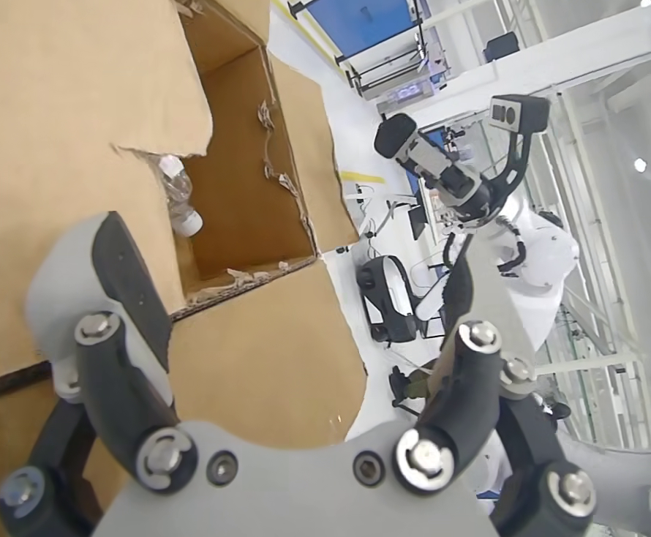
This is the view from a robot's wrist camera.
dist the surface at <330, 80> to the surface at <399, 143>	4.07 meters
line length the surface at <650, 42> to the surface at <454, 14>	3.14 meters
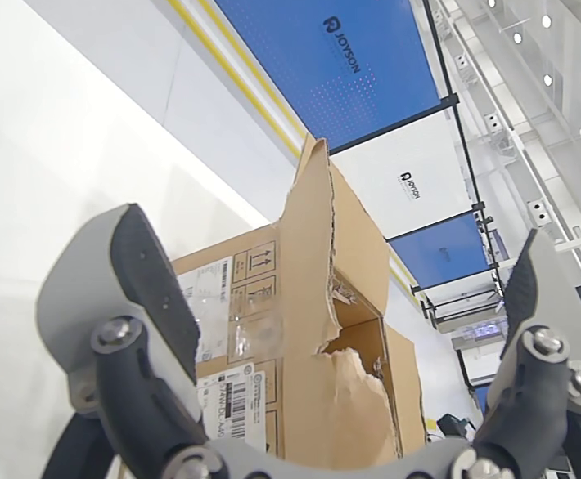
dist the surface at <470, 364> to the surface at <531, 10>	7.98 meters
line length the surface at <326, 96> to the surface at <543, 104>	7.94 meters
